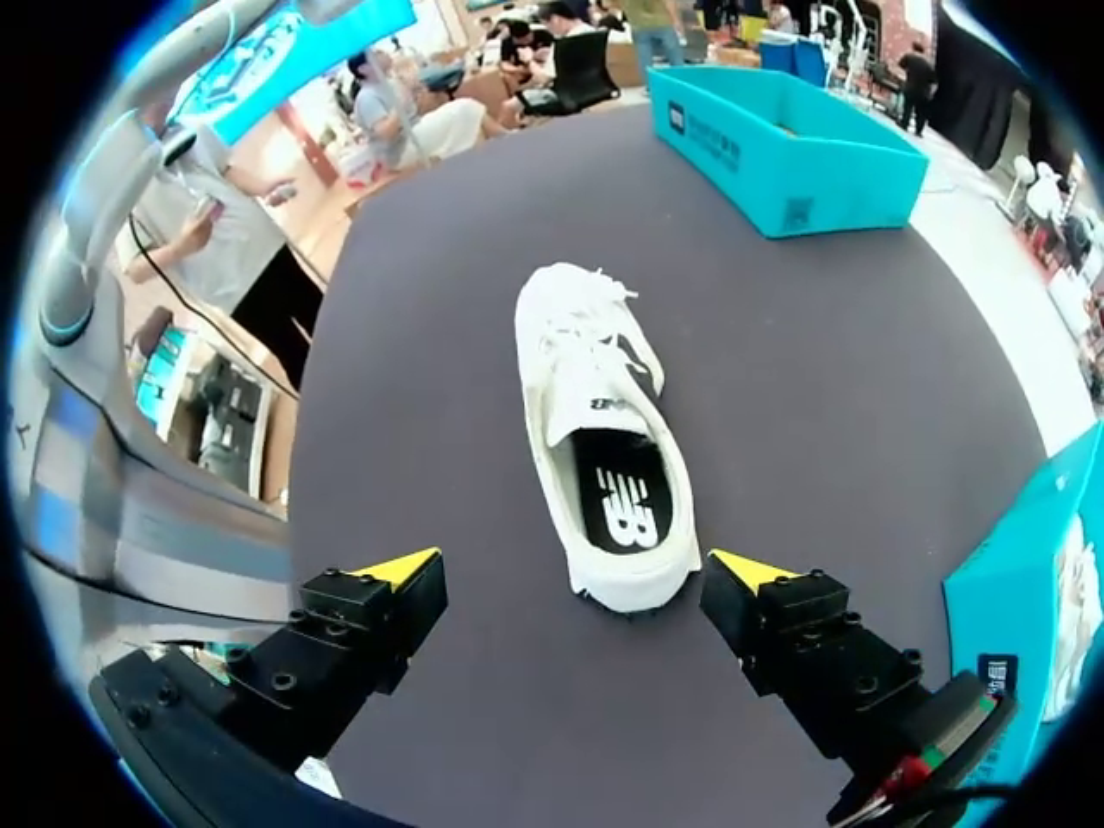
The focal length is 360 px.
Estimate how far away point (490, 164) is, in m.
0.552
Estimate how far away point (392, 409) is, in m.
0.351
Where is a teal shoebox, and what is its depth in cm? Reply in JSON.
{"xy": [806, 164], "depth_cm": 24.7}
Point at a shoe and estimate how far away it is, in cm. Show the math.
Location: (583, 418)
Endpoints: (534, 453), (664, 422)
Size in the image = sqrt((664 - 534)^2 + (453 - 422)^2) = 134 px
Real size ≈ 7.6 cm
Distance from the camera = focal length * real size / size in the image = 360 * 7.6 / 134 = 20.4 cm
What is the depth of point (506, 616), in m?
0.248
